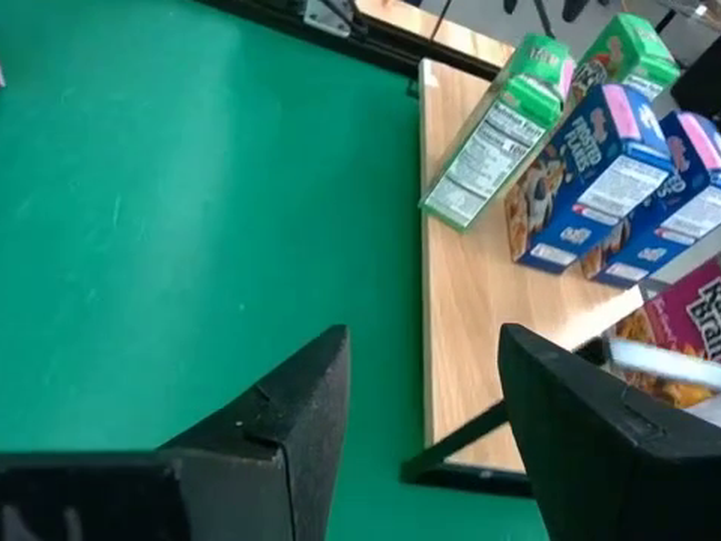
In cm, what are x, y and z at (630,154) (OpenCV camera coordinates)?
(15.7, -6.8, 27.5)

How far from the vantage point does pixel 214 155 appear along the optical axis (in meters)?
0.393

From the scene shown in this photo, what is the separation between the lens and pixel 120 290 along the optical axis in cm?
30.6

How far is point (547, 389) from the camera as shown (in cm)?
7.9

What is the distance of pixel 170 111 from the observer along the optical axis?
1.326 feet

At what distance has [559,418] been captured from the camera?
0.076 m

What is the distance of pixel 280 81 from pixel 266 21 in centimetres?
8.9

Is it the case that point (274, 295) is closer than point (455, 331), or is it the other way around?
point (455, 331)

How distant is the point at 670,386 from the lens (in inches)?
11.31

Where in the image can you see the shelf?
[490, 325]

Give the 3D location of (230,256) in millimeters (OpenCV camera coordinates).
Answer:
(-89, -10, 345)

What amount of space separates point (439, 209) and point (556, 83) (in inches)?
4.60

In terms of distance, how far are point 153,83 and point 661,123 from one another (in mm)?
398

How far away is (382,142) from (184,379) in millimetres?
286

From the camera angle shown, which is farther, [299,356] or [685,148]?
[685,148]

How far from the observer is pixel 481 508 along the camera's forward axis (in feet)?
0.974

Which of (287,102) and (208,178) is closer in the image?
(208,178)

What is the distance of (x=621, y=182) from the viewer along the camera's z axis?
29.3 cm
